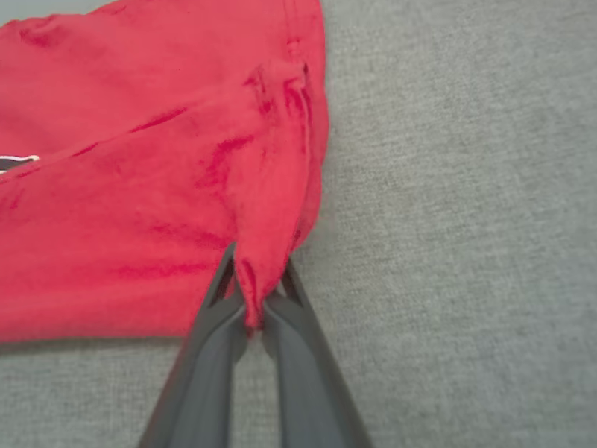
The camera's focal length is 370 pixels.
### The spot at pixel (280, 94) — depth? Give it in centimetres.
As far as I can tell, the spot at pixel (280, 94) is 12.6 centimetres from the camera.

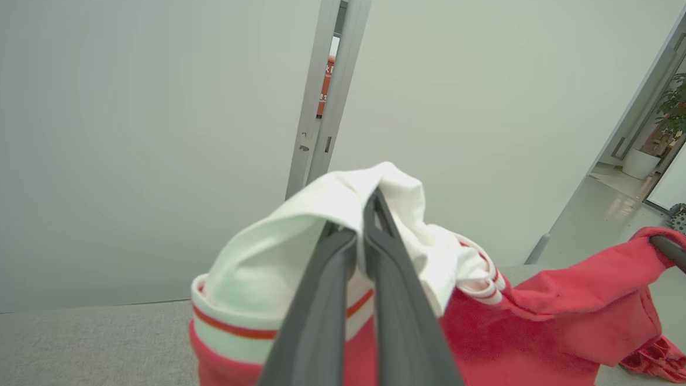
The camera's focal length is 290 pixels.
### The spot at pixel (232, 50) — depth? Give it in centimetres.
As far as I can tell, the spot at pixel (232, 50) is 45.1 centimetres from the camera.

